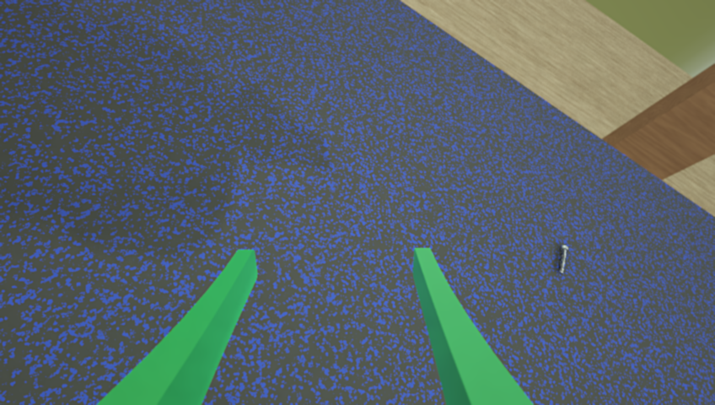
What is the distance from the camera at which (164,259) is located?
0.623 ft

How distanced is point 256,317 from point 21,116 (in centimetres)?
17.5

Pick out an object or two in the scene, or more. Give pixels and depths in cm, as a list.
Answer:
- bolt [561,258]: 29.8 cm

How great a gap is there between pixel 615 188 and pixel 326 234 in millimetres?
348

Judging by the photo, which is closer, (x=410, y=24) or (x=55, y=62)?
(x=55, y=62)

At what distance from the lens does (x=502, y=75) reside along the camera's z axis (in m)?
0.42

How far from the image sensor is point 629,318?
299mm

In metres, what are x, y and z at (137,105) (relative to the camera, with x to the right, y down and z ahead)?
(-0.142, -0.063, 0.227)

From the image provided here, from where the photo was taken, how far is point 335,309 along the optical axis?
211 millimetres

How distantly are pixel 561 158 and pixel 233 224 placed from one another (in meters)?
0.34

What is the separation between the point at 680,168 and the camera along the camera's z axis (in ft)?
4.13

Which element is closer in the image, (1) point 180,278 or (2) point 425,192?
(1) point 180,278

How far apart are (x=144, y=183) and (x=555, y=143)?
0.39 metres

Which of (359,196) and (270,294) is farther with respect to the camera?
(359,196)

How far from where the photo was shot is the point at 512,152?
35.2 cm

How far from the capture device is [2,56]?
210 millimetres

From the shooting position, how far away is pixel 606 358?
10.60 inches

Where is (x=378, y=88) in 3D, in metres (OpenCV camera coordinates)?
(0.019, -0.105, 0.324)
